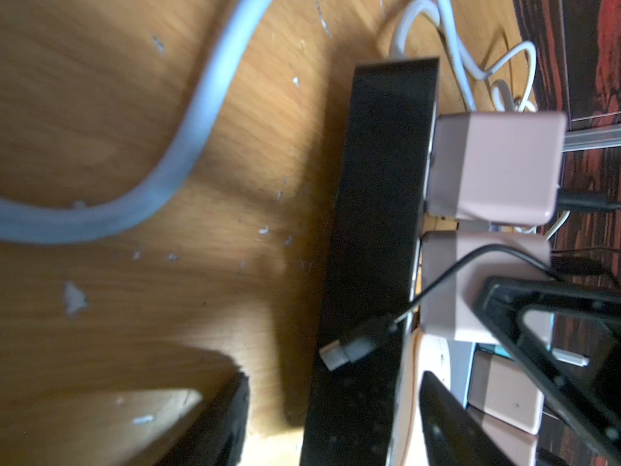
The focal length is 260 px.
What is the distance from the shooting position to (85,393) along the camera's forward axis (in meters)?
0.07

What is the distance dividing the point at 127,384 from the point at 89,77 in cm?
7.5

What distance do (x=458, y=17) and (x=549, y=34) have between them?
28.7cm

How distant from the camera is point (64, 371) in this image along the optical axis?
0.07 m

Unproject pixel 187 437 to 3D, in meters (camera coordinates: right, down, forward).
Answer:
(-0.030, 0.048, 0.067)

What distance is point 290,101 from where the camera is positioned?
0.10 m

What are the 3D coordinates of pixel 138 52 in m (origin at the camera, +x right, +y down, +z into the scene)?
(-0.045, -0.044, 0.072)

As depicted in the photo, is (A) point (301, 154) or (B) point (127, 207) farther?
(A) point (301, 154)

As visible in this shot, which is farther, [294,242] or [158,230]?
[294,242]

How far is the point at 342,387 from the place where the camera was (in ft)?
0.28

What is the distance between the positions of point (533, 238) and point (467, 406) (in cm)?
17.8

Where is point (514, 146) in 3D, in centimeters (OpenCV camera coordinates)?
(7.1, -2.8, 8.6)

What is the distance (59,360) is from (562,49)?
23.80 inches

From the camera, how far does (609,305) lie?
78 millimetres

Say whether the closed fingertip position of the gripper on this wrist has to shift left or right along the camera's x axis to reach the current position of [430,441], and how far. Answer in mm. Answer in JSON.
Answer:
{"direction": "right", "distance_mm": 32}

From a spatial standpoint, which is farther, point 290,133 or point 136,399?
point 290,133

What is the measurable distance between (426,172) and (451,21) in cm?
15.5

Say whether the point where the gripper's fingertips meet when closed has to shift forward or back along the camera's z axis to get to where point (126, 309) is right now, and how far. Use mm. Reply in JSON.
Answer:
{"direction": "back", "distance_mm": 20}

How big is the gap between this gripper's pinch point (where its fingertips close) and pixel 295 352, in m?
0.02

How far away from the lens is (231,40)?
81 mm

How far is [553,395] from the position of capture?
0.236 ft

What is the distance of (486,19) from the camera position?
0.24 m

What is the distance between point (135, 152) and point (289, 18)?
0.07 metres

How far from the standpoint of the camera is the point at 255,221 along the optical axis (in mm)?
98

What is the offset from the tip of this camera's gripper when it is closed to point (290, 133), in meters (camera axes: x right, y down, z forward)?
(-0.014, -0.089, 0.011)
